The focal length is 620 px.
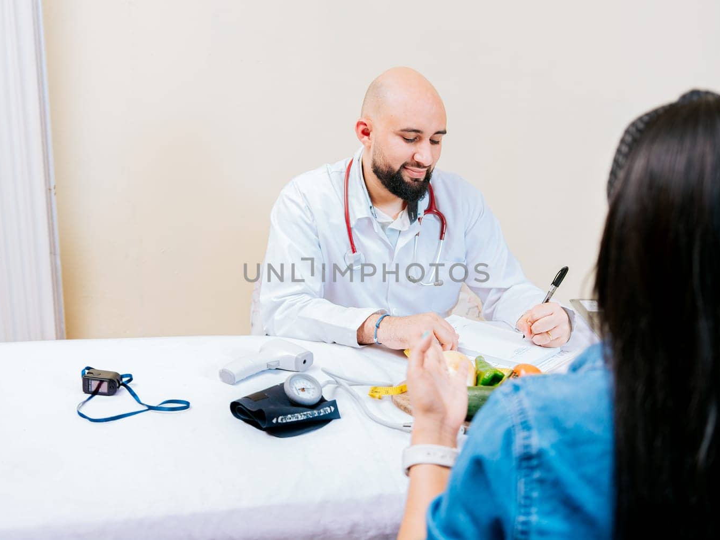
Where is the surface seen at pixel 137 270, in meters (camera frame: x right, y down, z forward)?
(-0.96, 0.00, 2.66)

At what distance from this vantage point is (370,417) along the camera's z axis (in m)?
1.24

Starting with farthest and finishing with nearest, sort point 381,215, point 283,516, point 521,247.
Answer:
point 521,247 → point 381,215 → point 283,516

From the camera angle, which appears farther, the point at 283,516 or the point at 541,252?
the point at 541,252

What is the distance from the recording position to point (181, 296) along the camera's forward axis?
8.98 feet

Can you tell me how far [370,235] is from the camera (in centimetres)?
202

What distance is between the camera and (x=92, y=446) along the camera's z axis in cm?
110

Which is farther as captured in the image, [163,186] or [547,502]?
[163,186]

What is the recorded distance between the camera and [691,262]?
55 cm

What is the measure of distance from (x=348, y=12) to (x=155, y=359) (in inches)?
69.0

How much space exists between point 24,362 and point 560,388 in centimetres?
126

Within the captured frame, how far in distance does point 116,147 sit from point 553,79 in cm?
195

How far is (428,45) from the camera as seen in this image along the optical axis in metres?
2.69

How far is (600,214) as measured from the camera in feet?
10.2

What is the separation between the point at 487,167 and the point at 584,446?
242cm

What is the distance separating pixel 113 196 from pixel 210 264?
0.49 meters

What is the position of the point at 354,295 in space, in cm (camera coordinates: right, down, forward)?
(-2, 9, 206)

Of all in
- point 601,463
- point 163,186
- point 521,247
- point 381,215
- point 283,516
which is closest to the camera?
point 601,463

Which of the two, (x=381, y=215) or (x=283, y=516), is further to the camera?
(x=381, y=215)

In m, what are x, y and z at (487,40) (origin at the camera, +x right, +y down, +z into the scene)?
(0.57, -1.02, 2.75)

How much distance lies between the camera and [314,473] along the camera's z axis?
1055mm

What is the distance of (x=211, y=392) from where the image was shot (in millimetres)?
1325

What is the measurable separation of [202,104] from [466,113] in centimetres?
116
